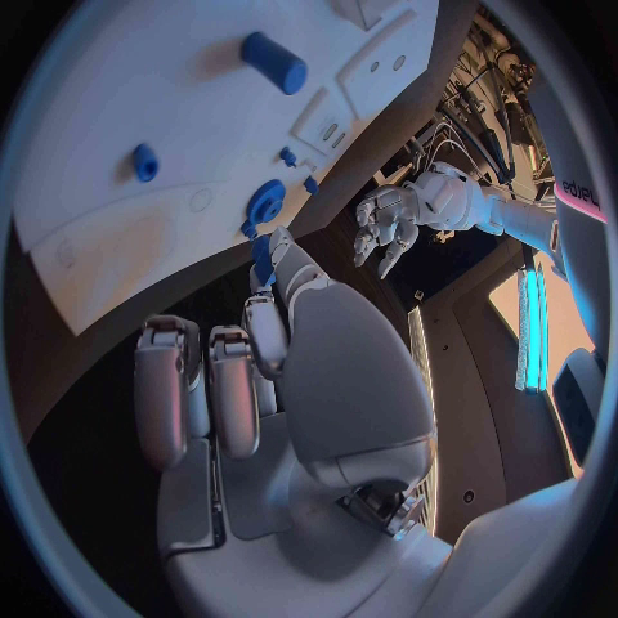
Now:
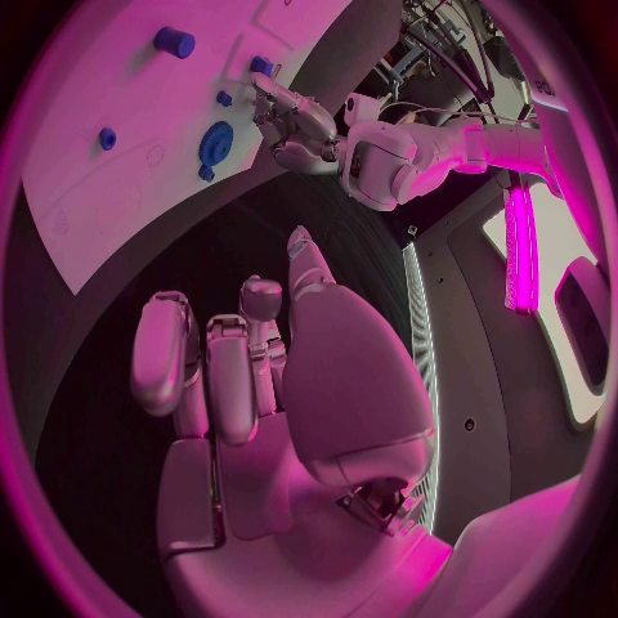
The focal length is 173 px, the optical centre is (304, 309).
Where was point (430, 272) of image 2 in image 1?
[435, 339]
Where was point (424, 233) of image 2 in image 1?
[430, 299]
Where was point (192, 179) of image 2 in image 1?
[233, 233]
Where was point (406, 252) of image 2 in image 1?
[411, 316]
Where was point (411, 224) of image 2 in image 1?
[418, 289]
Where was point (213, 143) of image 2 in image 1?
[264, 201]
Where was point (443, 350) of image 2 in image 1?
[444, 421]
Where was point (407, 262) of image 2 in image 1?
[412, 326]
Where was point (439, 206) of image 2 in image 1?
[446, 273]
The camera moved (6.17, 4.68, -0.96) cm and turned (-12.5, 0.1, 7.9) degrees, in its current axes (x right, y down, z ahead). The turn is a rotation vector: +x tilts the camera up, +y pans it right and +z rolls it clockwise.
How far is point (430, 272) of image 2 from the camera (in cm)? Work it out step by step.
Match in image 1: (435, 339)
Lens distortion: too large to triangulate
Depth ≈ 184.0 cm
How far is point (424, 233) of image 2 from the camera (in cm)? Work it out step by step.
Match in image 1: (430, 299)
Lens distortion: too large to triangulate
Depth ≈ 235.9 cm
